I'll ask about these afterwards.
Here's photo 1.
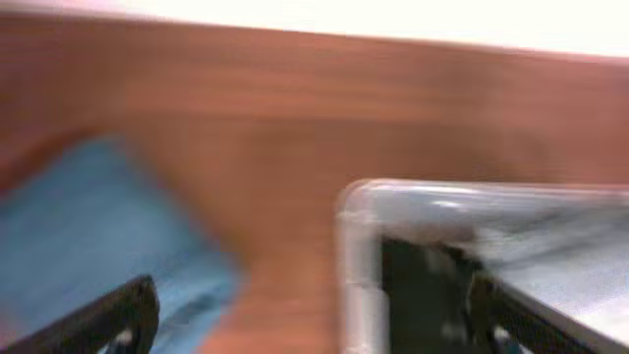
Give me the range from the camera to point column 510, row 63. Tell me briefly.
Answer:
I'd say 50.5 cm.
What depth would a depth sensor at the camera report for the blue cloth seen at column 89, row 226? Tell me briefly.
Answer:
Approximately 32.7 cm.
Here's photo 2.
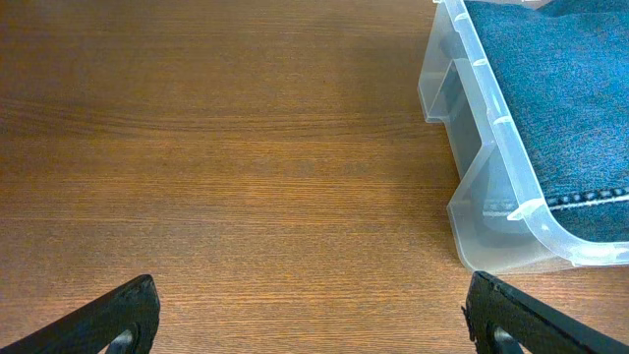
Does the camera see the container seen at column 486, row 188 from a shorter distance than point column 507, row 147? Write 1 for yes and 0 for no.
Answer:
0
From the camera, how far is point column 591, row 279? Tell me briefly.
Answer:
28.1 cm from the camera.
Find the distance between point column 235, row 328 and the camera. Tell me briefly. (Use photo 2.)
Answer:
That's 26.2 cm.
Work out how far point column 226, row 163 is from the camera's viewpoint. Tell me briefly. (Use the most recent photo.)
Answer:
About 33.7 cm.
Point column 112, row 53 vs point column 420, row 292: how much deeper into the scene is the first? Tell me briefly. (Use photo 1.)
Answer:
By about 11.4 cm.
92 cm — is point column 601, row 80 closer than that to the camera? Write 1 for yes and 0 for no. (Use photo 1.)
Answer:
1
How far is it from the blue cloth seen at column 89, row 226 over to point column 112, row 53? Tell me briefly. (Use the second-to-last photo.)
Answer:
~26.0 cm
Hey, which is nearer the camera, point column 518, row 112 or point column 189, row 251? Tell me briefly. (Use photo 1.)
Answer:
The nearer one is point column 189, row 251.
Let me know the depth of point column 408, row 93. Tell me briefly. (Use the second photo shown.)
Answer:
That's 38.3 cm.
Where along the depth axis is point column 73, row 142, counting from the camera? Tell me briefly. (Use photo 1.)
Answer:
Approximately 40.4 cm.
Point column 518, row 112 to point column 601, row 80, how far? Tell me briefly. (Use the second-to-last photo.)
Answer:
17.1 cm or so.
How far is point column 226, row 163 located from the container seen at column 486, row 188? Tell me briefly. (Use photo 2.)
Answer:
Around 24.4 cm.
